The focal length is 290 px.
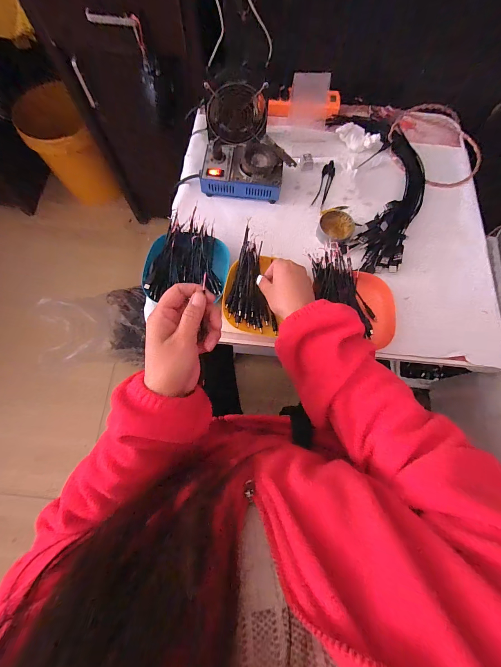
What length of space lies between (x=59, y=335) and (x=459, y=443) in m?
0.829

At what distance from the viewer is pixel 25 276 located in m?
1.213

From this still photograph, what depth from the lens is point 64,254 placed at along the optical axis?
128.2 cm

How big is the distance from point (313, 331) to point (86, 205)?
132.2 centimetres

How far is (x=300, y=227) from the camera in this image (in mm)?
540

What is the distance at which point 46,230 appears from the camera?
1.227 meters

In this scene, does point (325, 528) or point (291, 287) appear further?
point (291, 287)

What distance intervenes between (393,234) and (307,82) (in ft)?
1.127

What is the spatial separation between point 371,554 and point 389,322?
34.6 centimetres

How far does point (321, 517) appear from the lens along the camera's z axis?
230mm

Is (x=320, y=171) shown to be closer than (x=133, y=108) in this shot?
Yes

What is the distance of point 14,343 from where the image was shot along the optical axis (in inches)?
48.48

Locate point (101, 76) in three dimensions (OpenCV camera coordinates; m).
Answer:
(-0.354, -0.609, 0.680)

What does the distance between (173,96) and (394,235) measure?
579 mm

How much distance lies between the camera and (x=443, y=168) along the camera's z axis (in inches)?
23.89

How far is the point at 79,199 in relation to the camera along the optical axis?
4.038 ft

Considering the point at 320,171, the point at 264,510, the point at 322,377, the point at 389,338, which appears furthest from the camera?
the point at 320,171

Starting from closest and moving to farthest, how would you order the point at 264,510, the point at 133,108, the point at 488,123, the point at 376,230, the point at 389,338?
the point at 264,510 < the point at 389,338 < the point at 376,230 < the point at 488,123 < the point at 133,108

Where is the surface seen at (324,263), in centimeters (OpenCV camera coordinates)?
(12.2, -11.6, 47.2)

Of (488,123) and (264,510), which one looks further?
(488,123)

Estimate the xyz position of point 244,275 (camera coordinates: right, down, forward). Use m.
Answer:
(-0.009, -0.096, 0.475)

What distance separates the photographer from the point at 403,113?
62.8 centimetres

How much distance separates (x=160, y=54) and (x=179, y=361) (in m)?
0.682
